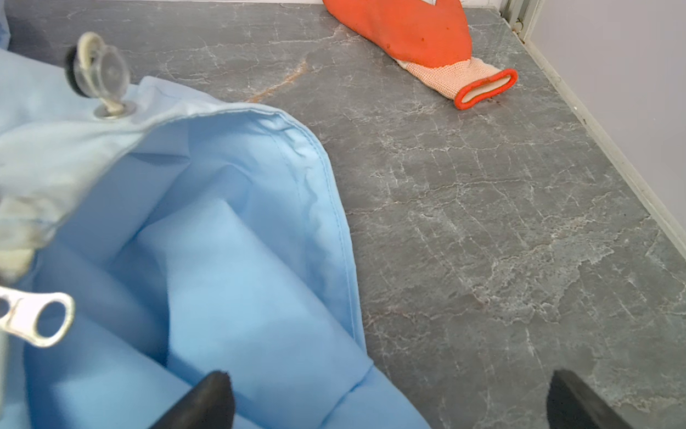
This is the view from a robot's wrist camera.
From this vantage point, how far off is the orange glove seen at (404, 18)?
Approximately 31.6 centimeters.
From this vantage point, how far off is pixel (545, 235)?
Approximately 21.3 centimeters.
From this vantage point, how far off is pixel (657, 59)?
Approximately 25.8 centimeters.
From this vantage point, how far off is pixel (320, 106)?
Approximately 27.5 centimeters.
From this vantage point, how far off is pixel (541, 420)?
Approximately 7.6 centimeters.
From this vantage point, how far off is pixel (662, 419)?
Approximately 15.8 centimeters.
